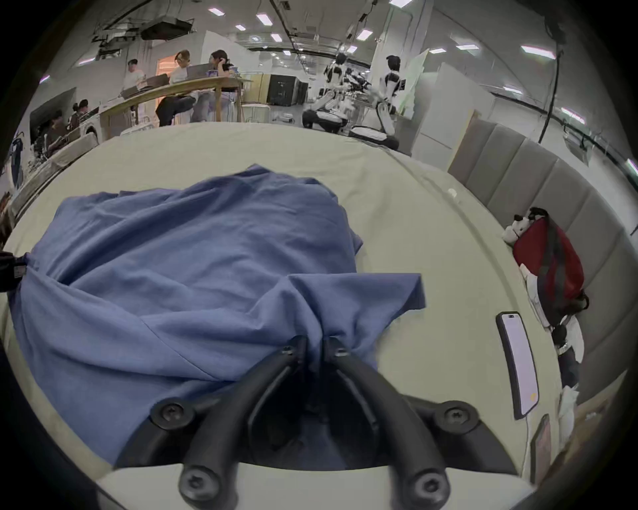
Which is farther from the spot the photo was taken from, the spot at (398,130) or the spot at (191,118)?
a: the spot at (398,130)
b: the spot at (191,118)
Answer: a: the spot at (398,130)
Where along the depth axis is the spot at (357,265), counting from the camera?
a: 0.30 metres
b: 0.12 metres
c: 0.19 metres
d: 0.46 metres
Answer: c: 0.19 metres
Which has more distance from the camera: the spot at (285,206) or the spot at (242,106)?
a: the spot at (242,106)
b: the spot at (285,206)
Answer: a: the spot at (242,106)
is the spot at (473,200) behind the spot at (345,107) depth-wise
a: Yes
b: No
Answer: b: No
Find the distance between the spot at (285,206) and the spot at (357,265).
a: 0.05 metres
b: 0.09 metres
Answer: b: 0.09 metres
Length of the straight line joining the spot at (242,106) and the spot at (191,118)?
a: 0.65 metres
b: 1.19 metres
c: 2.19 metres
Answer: a: 0.65 metres
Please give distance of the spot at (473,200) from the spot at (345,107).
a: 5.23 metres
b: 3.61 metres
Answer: b: 3.61 metres
